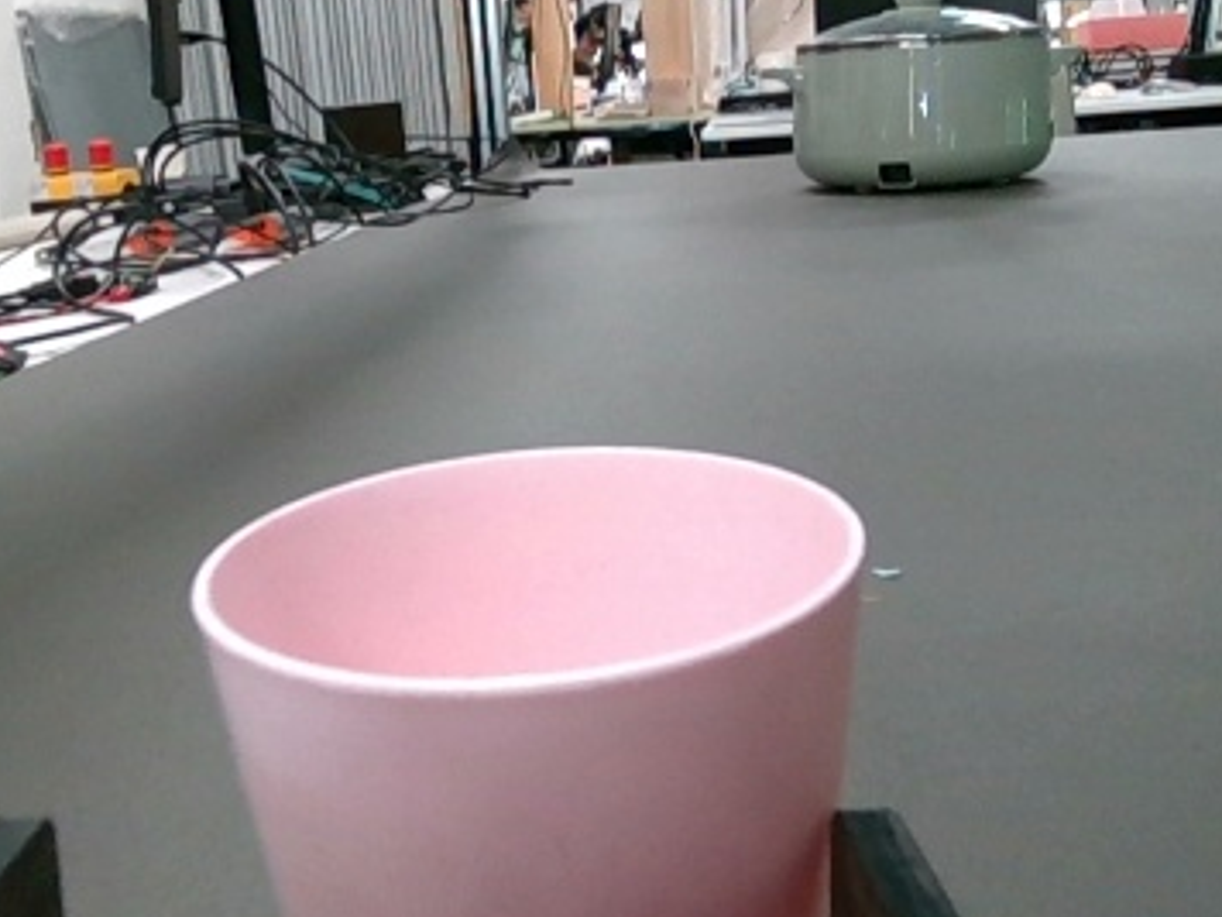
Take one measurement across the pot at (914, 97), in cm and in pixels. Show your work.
True size ≈ 23.5 cm
Edges: (798, 84), (1052, 84)
Apparent size = 1052 − 798 = 254 px
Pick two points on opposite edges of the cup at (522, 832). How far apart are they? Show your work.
True size ≈ 6.1 cm
Edges: (259, 832), (828, 832)
Apparent size = 828 − 259 = 569 px
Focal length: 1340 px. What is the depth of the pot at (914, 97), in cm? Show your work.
Distance = focal length × true size ÷ apparent size = 1340 × 23.5 ÷ 254 = 124.0 cm
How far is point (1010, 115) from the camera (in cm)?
122.4
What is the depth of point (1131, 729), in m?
0.26
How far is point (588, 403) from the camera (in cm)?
56.2
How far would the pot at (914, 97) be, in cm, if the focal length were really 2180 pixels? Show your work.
Distance = focal length × true size ÷ apparent size = 2180 × 23.5 ÷ 254 = 201.7 cm
